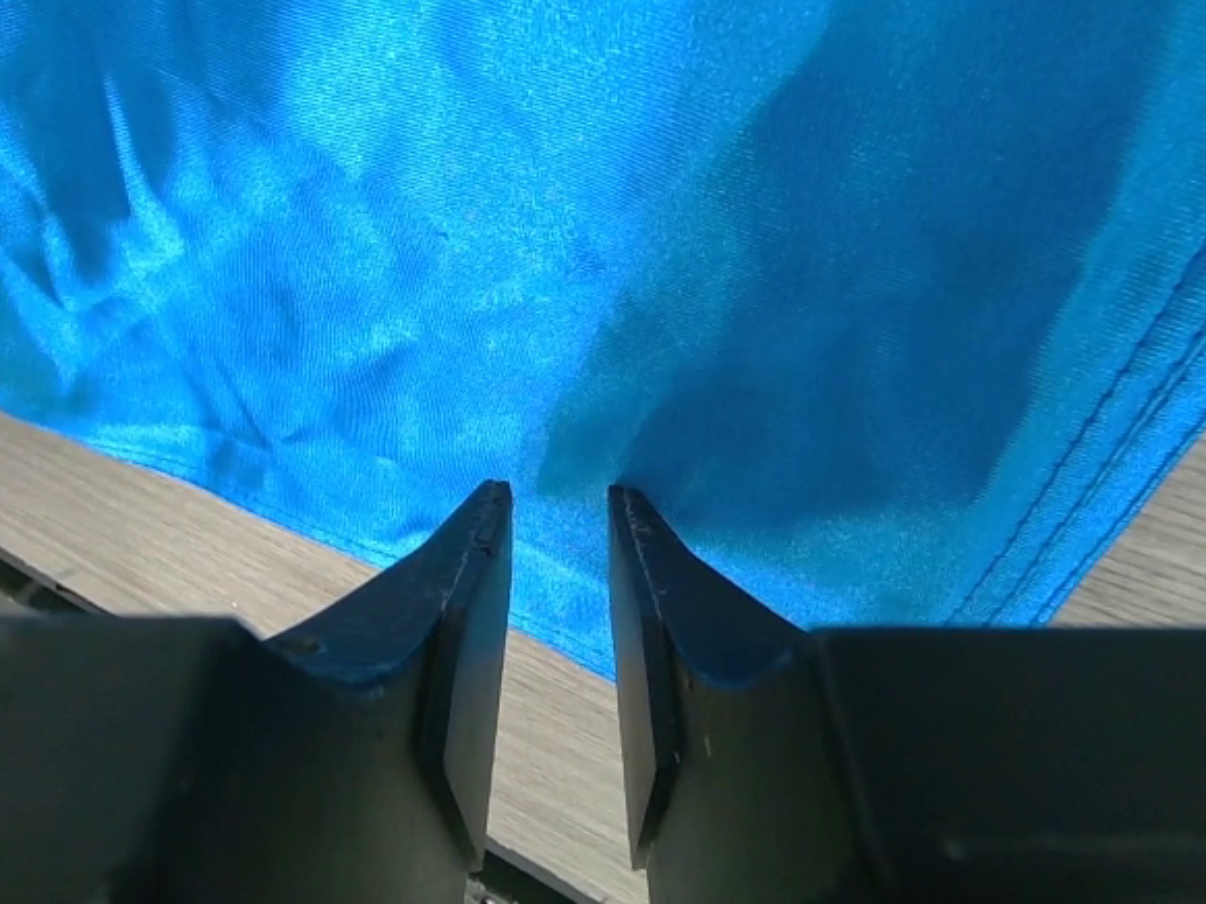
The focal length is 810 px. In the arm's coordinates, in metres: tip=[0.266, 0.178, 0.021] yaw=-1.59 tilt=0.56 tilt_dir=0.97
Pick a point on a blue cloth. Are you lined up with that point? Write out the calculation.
Blue cloth: at (805, 224)
Going straight down, the gripper lands at: (572, 483)
Error right in the picture ≈ 0.035 m
Error up in the picture ≈ 0.058 m
Picture right, in the arm's axes = (cos(yaw), sin(yaw)) = (cos(-1.59), sin(-1.59)) = (-0.019, -1.000)
Picture up, in the arm's axes = (-sin(yaw), cos(yaw)) = (1.000, -0.019)
Move = error right * picture right + error up * picture up = 0.035 * (-0.019, -1.000) + 0.058 * (1.000, -0.019) = (0.057, -0.036) m
Target = tip + move = (0.266, 0.178) + (0.057, -0.036) = (0.323, 0.142) m
Distance to move = sqrt(0.057^2 + (-0.036)^2) = 0.067 m
Lined up (within 0.02 m)? 0.067 >= 0.02, so no
